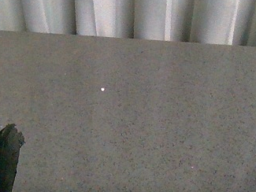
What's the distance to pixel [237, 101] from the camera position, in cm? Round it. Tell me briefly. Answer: 53 cm, roughly.
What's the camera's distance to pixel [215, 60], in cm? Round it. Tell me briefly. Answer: 65 cm, roughly.
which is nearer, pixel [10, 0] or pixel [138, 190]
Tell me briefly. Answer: That's pixel [138, 190].
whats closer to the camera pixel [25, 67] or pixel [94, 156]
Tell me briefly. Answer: That's pixel [94, 156].
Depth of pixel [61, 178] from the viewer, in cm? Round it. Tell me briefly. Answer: It's about 39 cm away.
